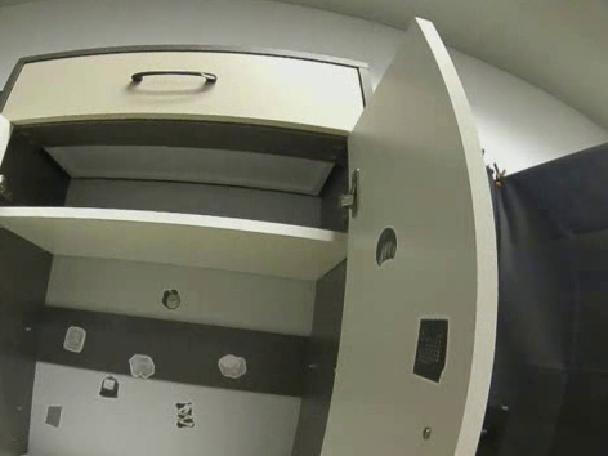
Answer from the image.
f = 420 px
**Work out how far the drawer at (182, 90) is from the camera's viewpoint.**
50.0 centimeters

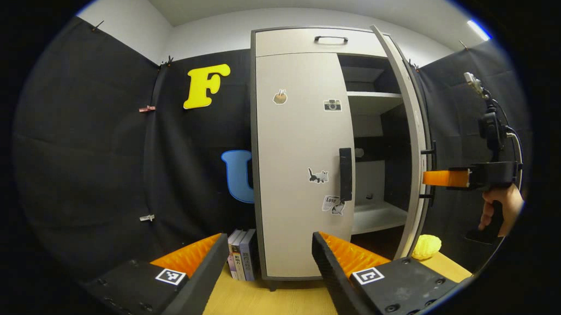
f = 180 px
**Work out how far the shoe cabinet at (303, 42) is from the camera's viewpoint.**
45.4 centimeters

